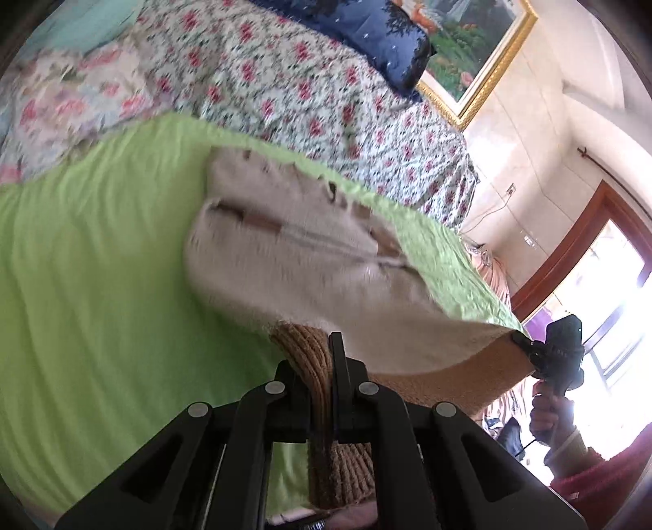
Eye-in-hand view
(1) Can you see whether the spot at pixel (308,226) or the brown ribbed hem seen at (314,359) is farther from the camera?
Solution: the spot at pixel (308,226)
(2) Work out which of the spot at pixel (299,415) and the spot at pixel (455,104) is closer to the camera.
Solution: the spot at pixel (299,415)
(3) Length of the straight line joining the spot at pixel (455,104) and the brown ribbed hem seen at (314,359)?
Solution: 1.253 m
(4) Judge whether the spot at pixel (180,405) lies more than 0.098 m away from the camera.
Solution: yes
(5) Which is closer to the camera if you compare the spot at pixel (453,261) and the spot at pixel (133,263)?
Solution: the spot at pixel (133,263)
(6) How far away from the viewer does the spot at pixel (443,131) sit?
Solution: 0.786 m
